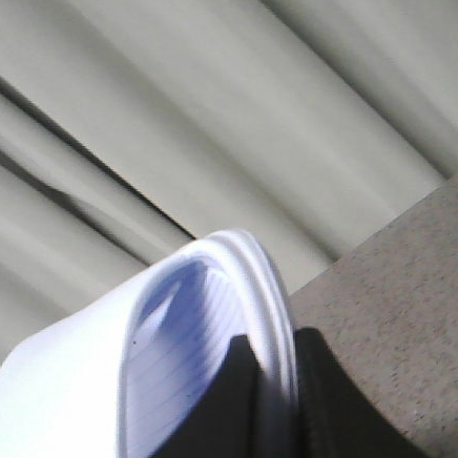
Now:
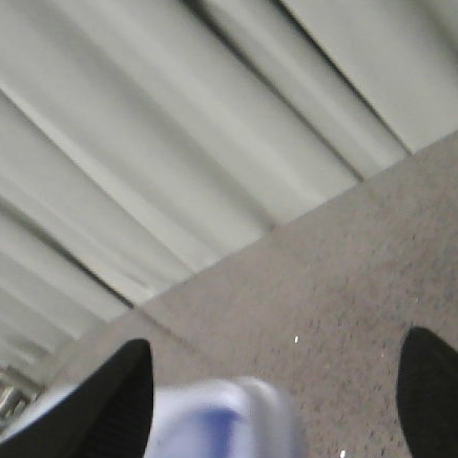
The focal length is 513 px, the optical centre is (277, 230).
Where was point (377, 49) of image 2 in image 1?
[230, 221]
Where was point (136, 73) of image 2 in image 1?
[5, 255]
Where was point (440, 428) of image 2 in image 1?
on the gripper
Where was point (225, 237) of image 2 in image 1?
hidden
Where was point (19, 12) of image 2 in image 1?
out of view
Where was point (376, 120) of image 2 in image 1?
hidden
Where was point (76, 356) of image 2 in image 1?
out of view
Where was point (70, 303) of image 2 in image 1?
out of view
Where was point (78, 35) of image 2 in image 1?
out of view
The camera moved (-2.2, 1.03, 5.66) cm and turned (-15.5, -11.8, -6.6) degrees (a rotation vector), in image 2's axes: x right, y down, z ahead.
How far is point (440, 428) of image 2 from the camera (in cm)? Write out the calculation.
Match in image 1: it moves with the camera, so can't triangulate
Estimated depth ~ 9.2 cm
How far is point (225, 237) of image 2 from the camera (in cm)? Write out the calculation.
Match in image 1: hidden, so can't triangulate
Estimated depth ~ 79.6 cm
